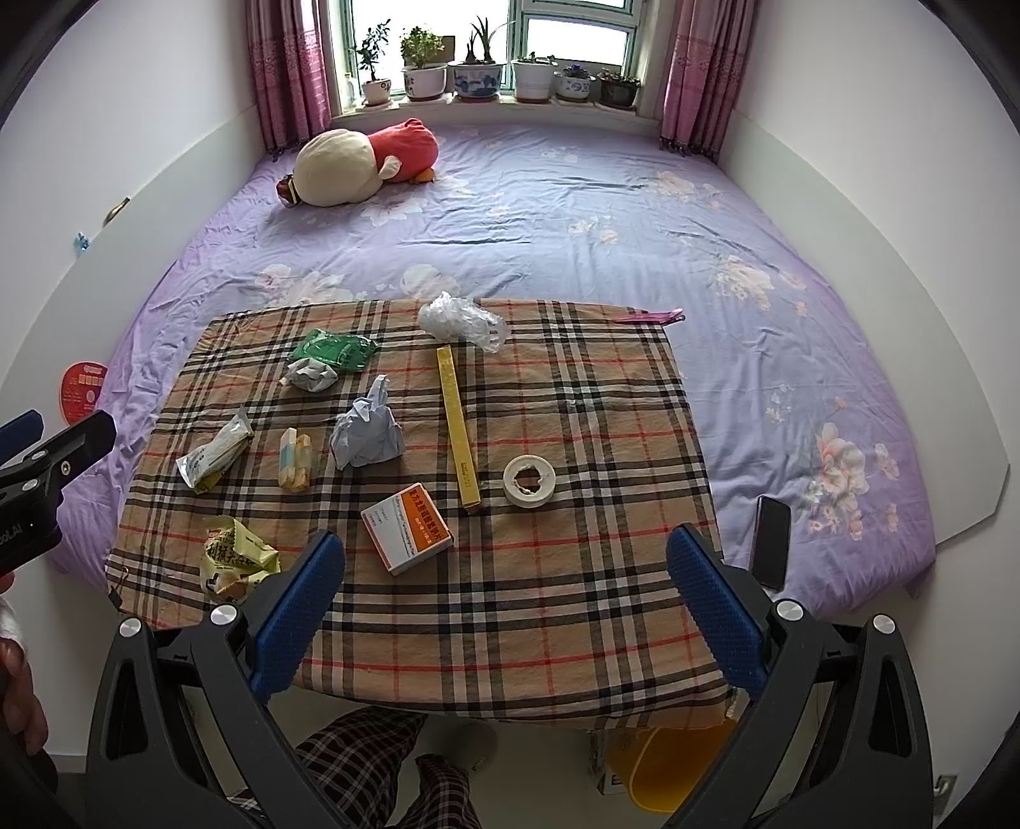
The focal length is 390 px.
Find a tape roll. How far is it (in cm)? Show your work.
Location: (518, 496)
Endpoints: (529, 454), (529, 508)
Size in pixels = 508 - 454 = 54 px
Real size ≈ 4.1 cm
Depth = focal length · real size / size in pixels = 390 · 4.1 / 54 = 29.6 cm
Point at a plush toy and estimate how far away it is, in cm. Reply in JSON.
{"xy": [342, 168], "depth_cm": 92.7}
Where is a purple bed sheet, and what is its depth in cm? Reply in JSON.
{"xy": [526, 211], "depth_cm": 101.7}
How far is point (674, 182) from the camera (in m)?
1.24
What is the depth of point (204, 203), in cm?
93.9
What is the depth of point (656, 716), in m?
0.21
